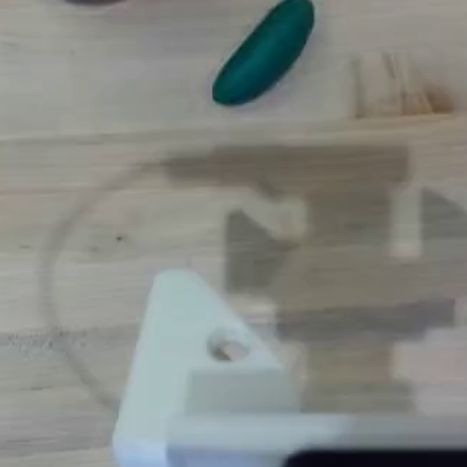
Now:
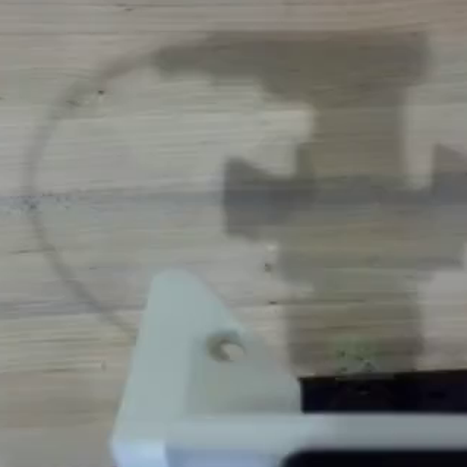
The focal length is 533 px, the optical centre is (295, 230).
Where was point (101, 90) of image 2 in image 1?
[120, 236]
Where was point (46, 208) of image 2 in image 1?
[62, 346]
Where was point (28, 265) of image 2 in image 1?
[43, 401]
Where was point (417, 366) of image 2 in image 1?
out of view
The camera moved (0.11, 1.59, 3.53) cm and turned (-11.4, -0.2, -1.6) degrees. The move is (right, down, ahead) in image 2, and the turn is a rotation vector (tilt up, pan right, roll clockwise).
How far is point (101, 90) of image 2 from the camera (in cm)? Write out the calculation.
Same point in image 1: (120, 236)
Lens distortion: small
Corrected for the turn = (120, 236) rotated by (11.4, 0.2, 1.6) degrees = (120, 124)
Parallax in y = 124 - 90 = 34 px
Pixels from centre = 124 - 230 = -106 px
Depth = (focal length * move down - pixels from centre * move ahead) / parallax = (533 * 1.59 - (-106) * 3.53) / 34 = (847.47 - (-374.18)) / 34 = 1221.65 / 34 = 35.9 cm
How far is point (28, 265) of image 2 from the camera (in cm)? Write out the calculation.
Same point in image 1: (43, 401)
Lens distortion: small
Corrected for the turn = (43, 401) rotated by (11.4, 0.2, 1.6) degrees = (52, 283)
Parallax in x = 52 - 28 = 24 px
Pixels from centre = 52 - 295 = -243 px
Depth = (focal length * move right - pixels from centre * move ahead) / parallax = (533 * 0.11 - (-243) * 3.53) / 24 = (58.63 - (-857.79)) / 24 = 916.42 / 24 = 38.2 cm
